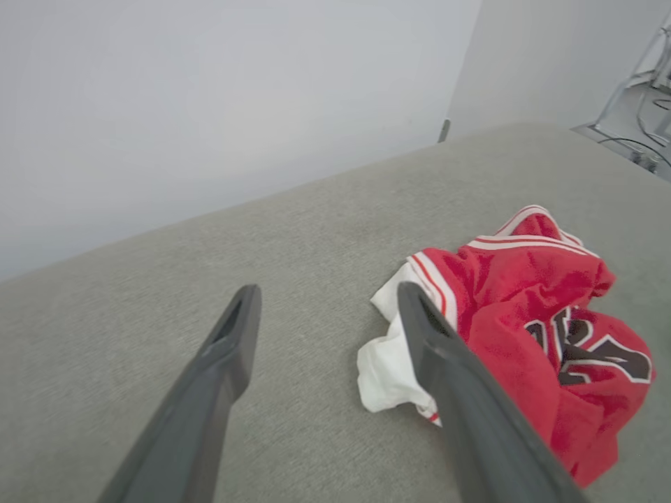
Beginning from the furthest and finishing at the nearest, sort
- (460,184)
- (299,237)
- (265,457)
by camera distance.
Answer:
1. (460,184)
2. (299,237)
3. (265,457)

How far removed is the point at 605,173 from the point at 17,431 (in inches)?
29.51

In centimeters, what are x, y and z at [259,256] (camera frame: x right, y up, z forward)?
(-7.5, -0.6, 34.3)

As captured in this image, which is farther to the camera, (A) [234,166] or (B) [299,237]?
(A) [234,166]

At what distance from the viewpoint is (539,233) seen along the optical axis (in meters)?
0.30

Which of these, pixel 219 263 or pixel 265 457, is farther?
pixel 219 263

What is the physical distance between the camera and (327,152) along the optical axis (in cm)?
60.3

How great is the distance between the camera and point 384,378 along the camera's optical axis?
229 mm

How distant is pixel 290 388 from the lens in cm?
25.3

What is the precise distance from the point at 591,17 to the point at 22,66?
1183 millimetres

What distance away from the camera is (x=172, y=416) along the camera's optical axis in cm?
6.4

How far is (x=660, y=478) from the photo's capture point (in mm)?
247

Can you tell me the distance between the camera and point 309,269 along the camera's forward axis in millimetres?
333

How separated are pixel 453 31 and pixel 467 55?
7.1cm

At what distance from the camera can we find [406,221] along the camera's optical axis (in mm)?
393

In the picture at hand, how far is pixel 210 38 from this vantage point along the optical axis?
39.2 centimetres

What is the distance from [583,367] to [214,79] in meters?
0.47

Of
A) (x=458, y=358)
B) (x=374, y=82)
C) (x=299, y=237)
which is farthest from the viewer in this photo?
(x=374, y=82)

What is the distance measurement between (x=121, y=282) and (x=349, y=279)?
0.684ft

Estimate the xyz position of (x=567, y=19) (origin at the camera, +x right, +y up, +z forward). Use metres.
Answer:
(0.566, 0.567, 0.807)

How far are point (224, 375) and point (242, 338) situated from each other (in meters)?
0.01

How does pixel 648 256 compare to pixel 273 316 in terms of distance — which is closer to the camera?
pixel 273 316

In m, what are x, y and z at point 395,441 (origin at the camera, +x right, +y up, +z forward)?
(0.041, -0.130, 0.238)
